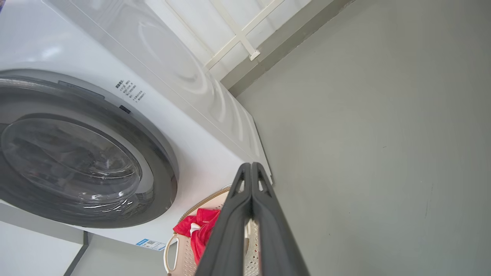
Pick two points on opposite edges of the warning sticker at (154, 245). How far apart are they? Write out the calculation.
True size ≈ 10.4 cm
Opposite edges: (139, 242), (164, 247)
Size in the image = √((164 - 139)² + (247 - 242)²) = 25 px
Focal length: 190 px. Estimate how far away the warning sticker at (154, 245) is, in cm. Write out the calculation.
Distance from the camera = focal length · true size / size in the image = 190 · 10.4 / 25 = 79.0 cm
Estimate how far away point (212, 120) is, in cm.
51.5
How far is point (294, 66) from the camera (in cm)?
102.4
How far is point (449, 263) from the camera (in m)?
0.304
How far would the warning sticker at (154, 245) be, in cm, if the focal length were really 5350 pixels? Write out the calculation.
Distance from the camera = focal length · true size / size in the image = 5350 · 10.4 / 25 = 2225.6 cm
